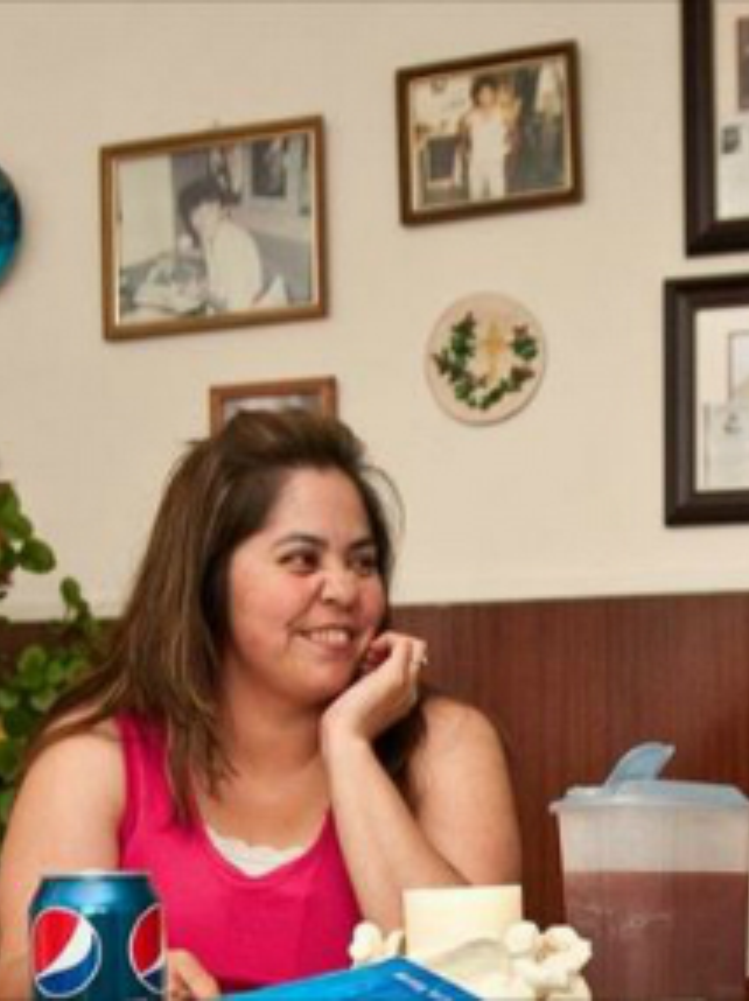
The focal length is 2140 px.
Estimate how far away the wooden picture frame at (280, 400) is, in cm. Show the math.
Opposite edges: (207, 408), (338, 392)
Physical size ≈ 22.8 cm
Apparent size = √((338 - 207)² + (408 - 392)²) = 132 px
Distance from the camera = focal length × physical size / apparent size = 2140 × 22.8 / 132 = 369.6 cm
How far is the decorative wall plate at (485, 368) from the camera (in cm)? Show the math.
Opposite edges: (485, 292), (485, 426)
Physical size ≈ 22.4 cm
Apparent size = 426 - 292 = 134 px
Distance from the camera = focal length × physical size / apparent size = 2140 × 22.4 / 134 = 357.7 cm
